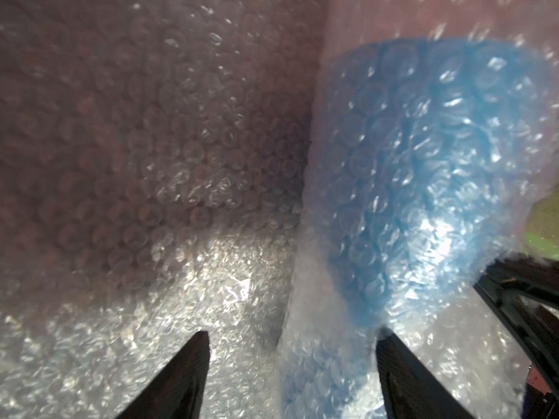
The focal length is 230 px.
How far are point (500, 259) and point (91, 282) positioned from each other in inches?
6.96

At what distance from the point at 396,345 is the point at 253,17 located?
138mm

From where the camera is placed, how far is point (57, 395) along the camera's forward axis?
0.365 feet

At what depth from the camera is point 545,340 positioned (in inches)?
3.74

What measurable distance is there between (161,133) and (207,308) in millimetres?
88

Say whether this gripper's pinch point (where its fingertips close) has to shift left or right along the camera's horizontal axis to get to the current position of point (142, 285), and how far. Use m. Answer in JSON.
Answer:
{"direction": "left", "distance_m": 0.070}

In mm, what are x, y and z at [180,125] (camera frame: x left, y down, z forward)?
(43, -35, 106)

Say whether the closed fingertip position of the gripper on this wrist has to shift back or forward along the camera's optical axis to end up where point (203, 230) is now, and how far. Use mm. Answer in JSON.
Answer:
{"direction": "forward", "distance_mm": 27}

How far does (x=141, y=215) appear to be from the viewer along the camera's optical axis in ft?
0.356

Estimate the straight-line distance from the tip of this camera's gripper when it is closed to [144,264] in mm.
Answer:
76

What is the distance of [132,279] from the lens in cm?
11.3

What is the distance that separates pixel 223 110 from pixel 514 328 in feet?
0.522

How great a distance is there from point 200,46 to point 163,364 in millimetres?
148

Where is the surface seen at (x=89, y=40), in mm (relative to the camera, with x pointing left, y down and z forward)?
(68, -57, 88)

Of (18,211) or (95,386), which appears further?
(95,386)

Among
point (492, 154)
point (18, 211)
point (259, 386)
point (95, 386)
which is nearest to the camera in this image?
point (492, 154)

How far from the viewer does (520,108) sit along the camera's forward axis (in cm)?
6.2

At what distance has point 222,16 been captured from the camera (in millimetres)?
101

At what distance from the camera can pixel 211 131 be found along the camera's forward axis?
111 mm

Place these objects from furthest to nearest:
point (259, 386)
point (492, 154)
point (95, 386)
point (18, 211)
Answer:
point (259, 386) > point (95, 386) > point (18, 211) > point (492, 154)

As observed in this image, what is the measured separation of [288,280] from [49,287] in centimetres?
11.3

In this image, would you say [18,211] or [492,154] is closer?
[492,154]

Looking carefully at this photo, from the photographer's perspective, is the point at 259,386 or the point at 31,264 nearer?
the point at 31,264

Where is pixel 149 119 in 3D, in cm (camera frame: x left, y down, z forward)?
(5.4, -3.5, 10.0)

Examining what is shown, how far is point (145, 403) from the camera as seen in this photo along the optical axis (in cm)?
6.4

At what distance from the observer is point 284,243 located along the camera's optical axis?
0.474 ft

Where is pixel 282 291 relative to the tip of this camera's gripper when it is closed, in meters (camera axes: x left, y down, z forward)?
(0.003, 0.000, 0.057)
